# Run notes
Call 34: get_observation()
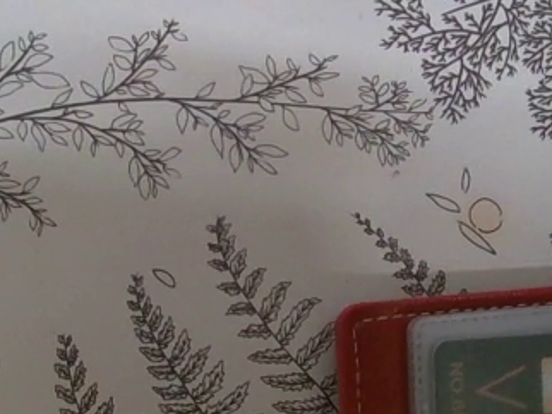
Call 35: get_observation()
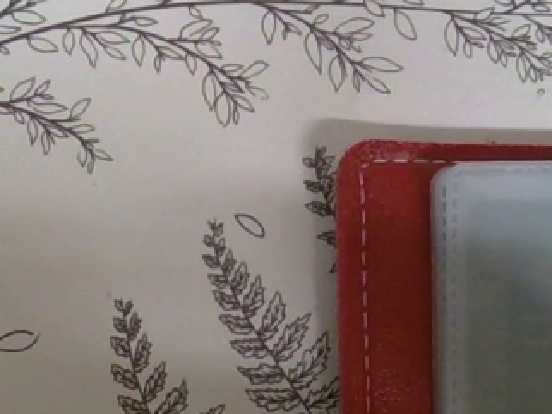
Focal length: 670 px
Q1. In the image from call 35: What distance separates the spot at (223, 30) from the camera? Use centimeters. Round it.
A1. I'd estimate 11 centimetres.

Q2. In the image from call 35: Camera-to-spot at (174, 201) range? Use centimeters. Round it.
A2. Approximately 10 centimetres.

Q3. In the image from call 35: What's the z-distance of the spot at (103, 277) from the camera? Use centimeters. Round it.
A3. Approximately 10 centimetres.

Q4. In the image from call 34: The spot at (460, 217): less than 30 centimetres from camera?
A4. yes

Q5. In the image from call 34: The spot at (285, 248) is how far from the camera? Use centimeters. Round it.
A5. About 13 centimetres.

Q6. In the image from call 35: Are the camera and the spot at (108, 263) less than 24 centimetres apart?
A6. yes

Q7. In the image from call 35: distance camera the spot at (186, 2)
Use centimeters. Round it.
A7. 11 centimetres, roughly.

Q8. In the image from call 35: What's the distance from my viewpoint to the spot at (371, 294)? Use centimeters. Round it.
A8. Approximately 10 centimetres.

